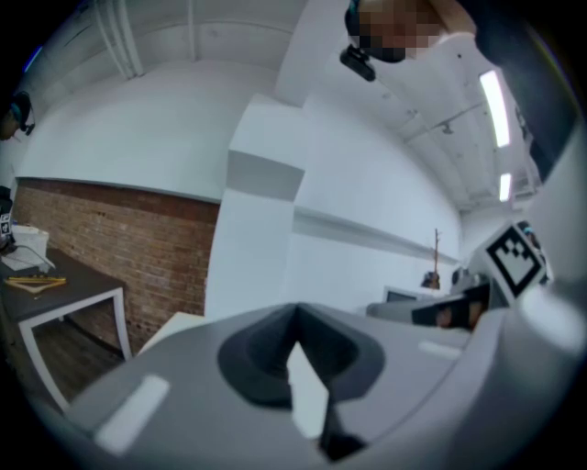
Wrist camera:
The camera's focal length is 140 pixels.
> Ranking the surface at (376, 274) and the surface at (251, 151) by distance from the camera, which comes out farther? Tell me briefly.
My answer is the surface at (376, 274).
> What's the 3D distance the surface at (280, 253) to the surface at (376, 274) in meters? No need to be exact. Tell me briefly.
roughly 1.04 m
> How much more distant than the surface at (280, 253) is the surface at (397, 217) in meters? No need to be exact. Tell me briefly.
0.48 m, approximately.
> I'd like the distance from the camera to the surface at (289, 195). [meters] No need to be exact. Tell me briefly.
I'd estimate 0.78 m.
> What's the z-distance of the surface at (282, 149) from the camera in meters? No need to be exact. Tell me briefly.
The depth is 0.65 m.
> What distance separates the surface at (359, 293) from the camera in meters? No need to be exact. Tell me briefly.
Somewhere near 1.13 m.
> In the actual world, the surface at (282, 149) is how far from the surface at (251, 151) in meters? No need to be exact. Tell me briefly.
~0.16 m
